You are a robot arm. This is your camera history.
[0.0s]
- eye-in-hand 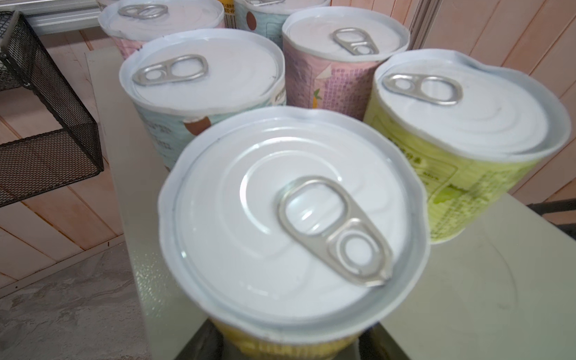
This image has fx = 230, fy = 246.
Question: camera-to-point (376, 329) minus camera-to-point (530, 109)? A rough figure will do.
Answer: -2 cm.

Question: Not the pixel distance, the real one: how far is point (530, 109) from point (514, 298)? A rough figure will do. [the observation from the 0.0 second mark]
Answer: 8 cm.

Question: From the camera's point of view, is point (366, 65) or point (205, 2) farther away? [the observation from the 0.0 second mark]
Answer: Point (205, 2).

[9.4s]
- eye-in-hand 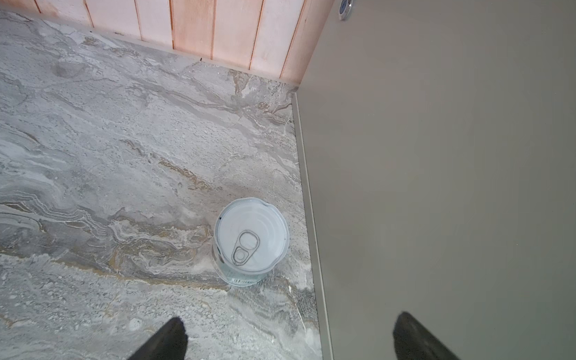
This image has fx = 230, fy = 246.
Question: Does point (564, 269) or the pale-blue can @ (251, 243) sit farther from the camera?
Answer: The pale-blue can @ (251, 243).

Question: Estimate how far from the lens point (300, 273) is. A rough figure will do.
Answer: 29 cm.

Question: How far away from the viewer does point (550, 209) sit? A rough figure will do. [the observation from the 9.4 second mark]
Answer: 10 cm.

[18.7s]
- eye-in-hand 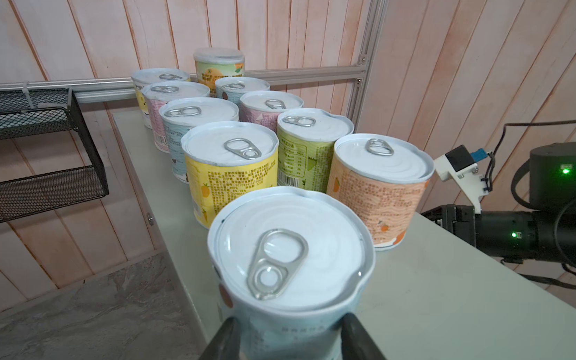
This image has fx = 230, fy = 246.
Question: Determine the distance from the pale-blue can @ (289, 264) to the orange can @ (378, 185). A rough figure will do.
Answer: 10 cm.

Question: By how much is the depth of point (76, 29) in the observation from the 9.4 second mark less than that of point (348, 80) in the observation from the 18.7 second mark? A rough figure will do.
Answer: 44 cm.

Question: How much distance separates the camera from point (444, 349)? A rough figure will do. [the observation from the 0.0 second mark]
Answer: 10 cm.

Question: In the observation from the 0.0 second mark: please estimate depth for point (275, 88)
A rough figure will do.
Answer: 11 cm.

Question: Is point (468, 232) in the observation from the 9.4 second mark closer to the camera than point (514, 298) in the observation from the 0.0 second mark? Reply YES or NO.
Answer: NO.

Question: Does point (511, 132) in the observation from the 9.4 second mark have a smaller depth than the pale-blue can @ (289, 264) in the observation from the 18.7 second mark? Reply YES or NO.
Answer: NO.

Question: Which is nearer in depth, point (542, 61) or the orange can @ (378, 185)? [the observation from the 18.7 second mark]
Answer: The orange can @ (378, 185).

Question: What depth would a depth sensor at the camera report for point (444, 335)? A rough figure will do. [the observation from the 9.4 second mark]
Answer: 13 cm.

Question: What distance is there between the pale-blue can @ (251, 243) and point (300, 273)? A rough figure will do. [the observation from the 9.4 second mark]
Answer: 10 cm.

